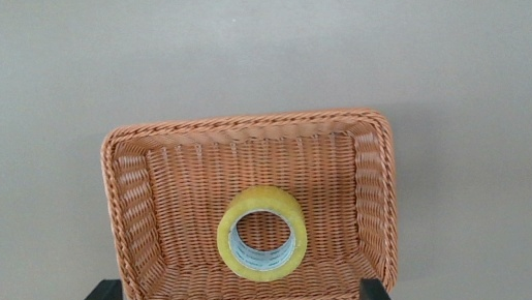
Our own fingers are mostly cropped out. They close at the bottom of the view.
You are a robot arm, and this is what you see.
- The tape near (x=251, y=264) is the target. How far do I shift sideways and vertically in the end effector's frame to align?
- left by 1.1 centimeters and down by 12.8 centimeters
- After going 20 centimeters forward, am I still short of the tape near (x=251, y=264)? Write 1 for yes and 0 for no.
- 1
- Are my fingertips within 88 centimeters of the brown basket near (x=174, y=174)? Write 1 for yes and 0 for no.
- 1
